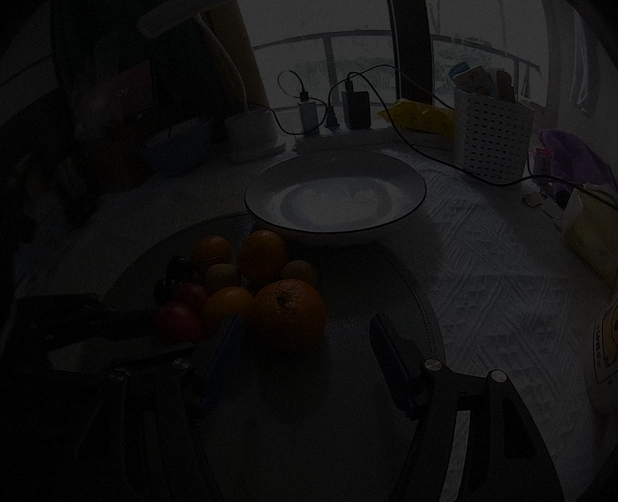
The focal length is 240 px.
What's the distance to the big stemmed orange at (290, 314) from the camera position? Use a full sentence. Seen from the camera, the big stemmed orange at (290, 314) lies at a depth of 12.1 centimetres.
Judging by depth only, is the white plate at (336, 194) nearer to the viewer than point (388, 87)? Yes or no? yes
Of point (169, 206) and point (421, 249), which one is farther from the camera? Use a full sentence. In terms of distance to the camera, between point (421, 249) and point (169, 206) the larger belongs to point (169, 206).
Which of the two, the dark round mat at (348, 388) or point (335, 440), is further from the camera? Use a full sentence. Seen from the camera, of the dark round mat at (348, 388) and point (335, 440) the further one is the dark round mat at (348, 388).
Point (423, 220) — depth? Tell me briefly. The distance from the camera to point (423, 220) is 21.1 centimetres.
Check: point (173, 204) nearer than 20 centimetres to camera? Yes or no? no
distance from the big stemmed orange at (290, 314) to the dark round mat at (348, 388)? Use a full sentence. The big stemmed orange at (290, 314) and the dark round mat at (348, 388) sit about 5.4 centimetres from each other.
